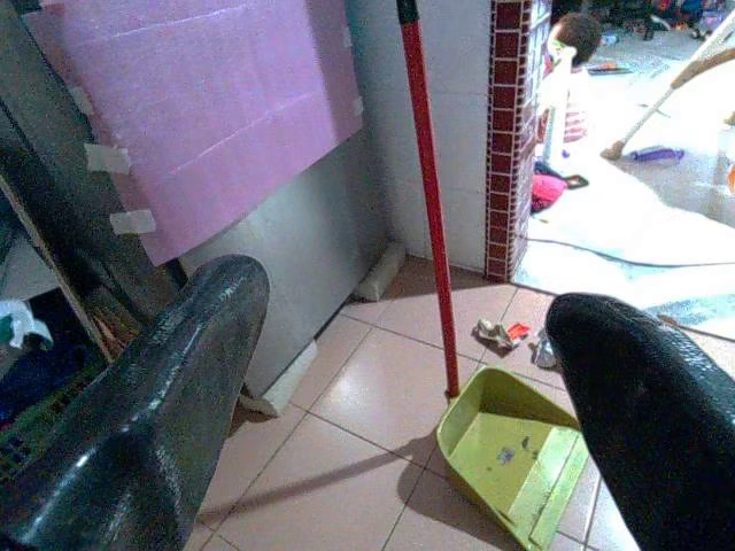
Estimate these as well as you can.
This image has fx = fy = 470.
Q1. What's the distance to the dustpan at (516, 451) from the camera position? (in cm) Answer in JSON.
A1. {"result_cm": 91.3}

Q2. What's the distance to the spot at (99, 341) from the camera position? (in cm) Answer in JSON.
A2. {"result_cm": 93.5}

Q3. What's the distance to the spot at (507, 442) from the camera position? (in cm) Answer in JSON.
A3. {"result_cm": 93.1}

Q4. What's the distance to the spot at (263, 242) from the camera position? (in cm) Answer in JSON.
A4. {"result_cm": 90.1}

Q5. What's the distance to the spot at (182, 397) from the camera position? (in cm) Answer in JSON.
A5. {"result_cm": 6.5}

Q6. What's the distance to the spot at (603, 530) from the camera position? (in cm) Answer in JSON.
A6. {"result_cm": 79.9}

